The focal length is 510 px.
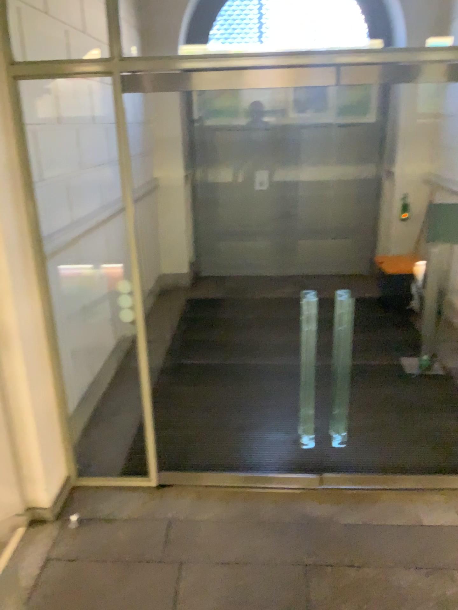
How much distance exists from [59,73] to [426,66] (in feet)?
6.92

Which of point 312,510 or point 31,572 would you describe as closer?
point 31,572

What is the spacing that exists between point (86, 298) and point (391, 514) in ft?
10.1

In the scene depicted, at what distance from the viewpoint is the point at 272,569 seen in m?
3.15

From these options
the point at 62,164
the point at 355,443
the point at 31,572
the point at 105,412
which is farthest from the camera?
the point at 105,412

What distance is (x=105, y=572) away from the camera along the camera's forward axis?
3.16 metres

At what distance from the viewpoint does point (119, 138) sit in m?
3.15

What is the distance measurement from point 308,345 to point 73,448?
7.18ft

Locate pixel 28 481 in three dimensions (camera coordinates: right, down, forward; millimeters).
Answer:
(-1371, 1260, 3520)

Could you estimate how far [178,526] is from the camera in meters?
3.50

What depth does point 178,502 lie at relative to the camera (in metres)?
3.72

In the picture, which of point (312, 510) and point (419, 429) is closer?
point (312, 510)

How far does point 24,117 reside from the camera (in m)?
3.44

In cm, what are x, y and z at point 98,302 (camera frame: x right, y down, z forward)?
(-125, 4, 492)

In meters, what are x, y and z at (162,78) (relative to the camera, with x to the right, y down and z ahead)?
(-0.38, -1.28, 2.98)

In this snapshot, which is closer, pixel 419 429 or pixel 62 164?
pixel 62 164

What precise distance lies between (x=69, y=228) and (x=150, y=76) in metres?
1.70

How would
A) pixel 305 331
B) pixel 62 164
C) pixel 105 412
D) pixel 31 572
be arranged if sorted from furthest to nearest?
pixel 105 412, pixel 62 164, pixel 305 331, pixel 31 572

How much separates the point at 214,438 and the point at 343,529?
4.56ft

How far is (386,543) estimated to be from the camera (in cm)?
332

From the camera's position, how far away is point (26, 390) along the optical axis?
3.35 meters

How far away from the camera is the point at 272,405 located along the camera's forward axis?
16.3 ft

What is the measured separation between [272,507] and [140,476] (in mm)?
1034
